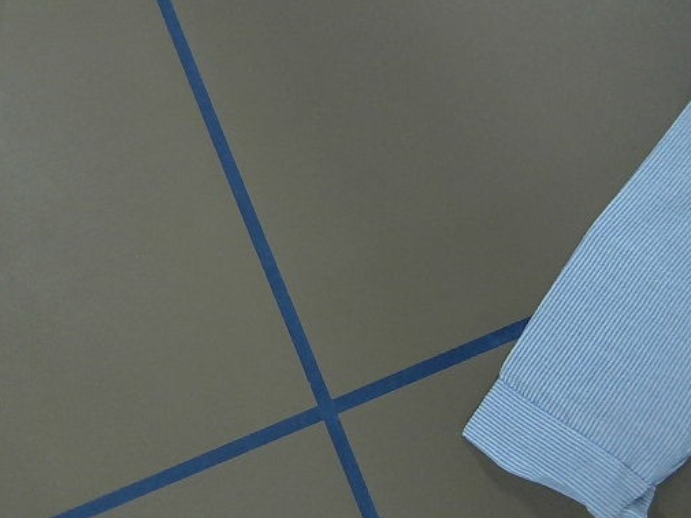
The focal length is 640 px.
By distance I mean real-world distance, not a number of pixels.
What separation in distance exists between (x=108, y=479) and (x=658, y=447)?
0.355 m

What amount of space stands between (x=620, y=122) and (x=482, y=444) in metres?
0.234

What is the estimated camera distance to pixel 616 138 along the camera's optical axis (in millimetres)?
433

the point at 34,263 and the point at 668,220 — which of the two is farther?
the point at 34,263

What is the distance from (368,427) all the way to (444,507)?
68 mm

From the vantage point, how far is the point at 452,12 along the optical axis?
457 millimetres

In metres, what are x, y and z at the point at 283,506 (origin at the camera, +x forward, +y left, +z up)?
(0.423, 0.041, -0.163)

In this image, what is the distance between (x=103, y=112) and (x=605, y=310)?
15.11 inches

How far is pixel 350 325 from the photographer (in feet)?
1.425

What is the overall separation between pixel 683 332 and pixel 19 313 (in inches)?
17.86

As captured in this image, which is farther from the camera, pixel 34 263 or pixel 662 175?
pixel 34 263

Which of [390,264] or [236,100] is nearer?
[390,264]

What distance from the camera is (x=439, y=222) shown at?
43.8cm

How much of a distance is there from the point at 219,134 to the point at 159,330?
148mm

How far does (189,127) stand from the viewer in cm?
46.6

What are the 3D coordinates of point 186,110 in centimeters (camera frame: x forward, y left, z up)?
(46.8, 11.8, 11.1)

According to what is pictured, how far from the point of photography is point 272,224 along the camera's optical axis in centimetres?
44.9

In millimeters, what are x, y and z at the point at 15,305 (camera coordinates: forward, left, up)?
(461, 243, -34)

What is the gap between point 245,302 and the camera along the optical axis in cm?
44.4

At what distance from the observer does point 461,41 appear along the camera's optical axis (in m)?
0.453

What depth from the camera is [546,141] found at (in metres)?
0.437
